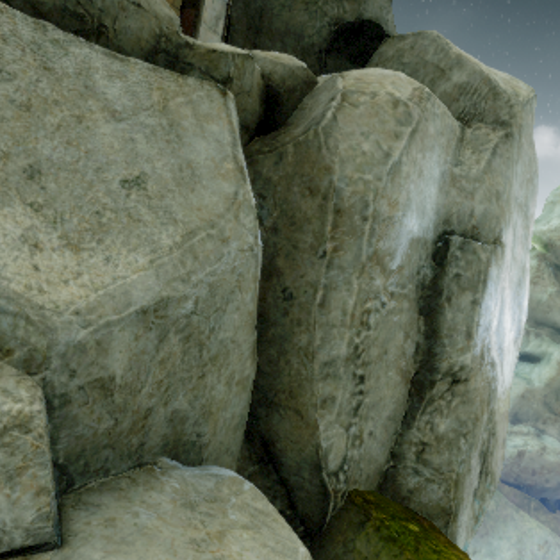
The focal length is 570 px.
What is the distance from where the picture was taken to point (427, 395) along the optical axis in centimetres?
972

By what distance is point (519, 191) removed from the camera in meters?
12.5

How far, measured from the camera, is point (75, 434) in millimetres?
5137

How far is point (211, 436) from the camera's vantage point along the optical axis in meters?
6.84

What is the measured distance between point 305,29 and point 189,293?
33.4ft

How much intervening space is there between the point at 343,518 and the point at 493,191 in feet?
21.6

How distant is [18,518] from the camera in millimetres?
4188

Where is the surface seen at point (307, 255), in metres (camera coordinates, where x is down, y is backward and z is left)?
(-0.29, -8.19, -0.43)

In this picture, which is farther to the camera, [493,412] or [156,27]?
[493,412]

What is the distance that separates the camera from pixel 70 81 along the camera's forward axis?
20.4ft

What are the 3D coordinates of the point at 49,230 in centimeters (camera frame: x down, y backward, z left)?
(-40, -545, 205)

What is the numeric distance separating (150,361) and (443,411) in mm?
6213

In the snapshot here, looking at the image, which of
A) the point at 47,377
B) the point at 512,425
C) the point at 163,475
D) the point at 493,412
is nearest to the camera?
the point at 47,377

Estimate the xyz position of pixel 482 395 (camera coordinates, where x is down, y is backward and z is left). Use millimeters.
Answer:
(2245, -10498, -3925)

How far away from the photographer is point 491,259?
33.4 feet

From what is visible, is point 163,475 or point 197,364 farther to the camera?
point 197,364

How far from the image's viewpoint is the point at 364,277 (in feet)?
26.9

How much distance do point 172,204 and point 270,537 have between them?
140 inches

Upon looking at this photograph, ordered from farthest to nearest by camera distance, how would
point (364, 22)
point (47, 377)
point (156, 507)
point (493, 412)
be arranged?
1. point (364, 22)
2. point (493, 412)
3. point (156, 507)
4. point (47, 377)

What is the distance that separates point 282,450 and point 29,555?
15.8 feet

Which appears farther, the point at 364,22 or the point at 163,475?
the point at 364,22

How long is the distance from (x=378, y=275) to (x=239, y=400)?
9.13ft

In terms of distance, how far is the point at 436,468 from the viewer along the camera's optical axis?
31.6 ft
